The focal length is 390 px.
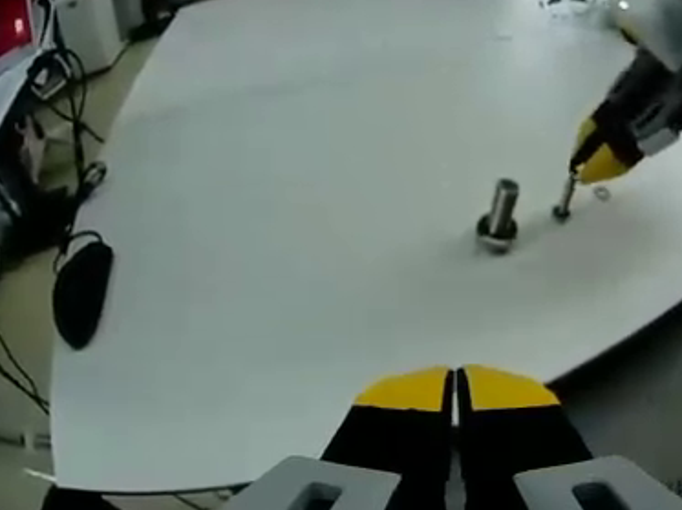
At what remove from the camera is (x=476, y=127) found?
0.434 metres

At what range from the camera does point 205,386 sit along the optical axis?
27.9 centimetres

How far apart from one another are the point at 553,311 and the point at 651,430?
0.441 feet

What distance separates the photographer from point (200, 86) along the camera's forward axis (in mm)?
570

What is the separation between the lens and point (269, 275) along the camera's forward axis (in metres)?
0.336

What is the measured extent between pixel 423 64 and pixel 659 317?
49.2 centimetres

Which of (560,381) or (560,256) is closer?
(560,381)

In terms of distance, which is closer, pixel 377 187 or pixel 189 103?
pixel 377 187

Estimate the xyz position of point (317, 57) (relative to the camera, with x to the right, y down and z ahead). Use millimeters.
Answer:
(-54, -323, 589)

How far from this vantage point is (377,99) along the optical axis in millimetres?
489

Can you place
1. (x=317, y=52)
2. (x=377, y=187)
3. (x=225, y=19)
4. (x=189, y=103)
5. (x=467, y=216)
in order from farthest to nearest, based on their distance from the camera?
(x=225, y=19), (x=317, y=52), (x=189, y=103), (x=377, y=187), (x=467, y=216)

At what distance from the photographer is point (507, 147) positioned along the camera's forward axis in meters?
0.405

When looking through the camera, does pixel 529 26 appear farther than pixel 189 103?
Yes

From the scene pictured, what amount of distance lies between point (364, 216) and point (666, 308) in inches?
11.72

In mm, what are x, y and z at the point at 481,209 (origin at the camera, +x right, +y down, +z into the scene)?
(135, -43, 352)

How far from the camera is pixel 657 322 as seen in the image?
0.832 ft

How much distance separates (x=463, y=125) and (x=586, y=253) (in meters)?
0.224

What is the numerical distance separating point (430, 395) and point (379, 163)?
1.116 ft

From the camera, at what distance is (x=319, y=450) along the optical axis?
0.799 feet

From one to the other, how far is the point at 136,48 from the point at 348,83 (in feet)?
11.498

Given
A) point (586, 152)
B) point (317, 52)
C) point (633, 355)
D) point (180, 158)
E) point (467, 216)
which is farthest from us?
point (317, 52)

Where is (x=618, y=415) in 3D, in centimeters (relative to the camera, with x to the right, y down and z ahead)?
(19.6, 13.4, 21.9)

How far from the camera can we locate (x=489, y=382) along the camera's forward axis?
0.311ft
